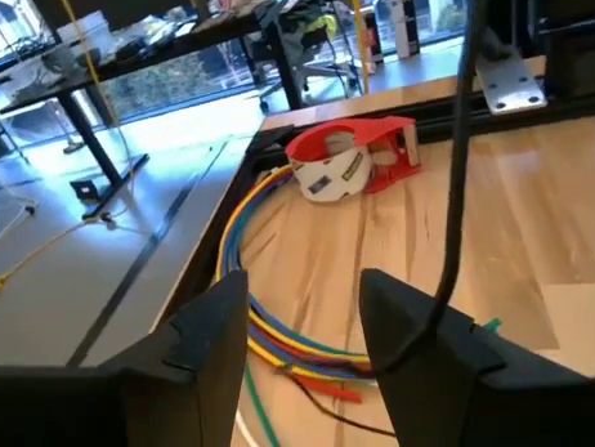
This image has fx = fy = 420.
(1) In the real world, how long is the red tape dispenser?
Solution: 12.8 cm
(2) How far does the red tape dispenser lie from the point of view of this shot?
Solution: 42.0 cm
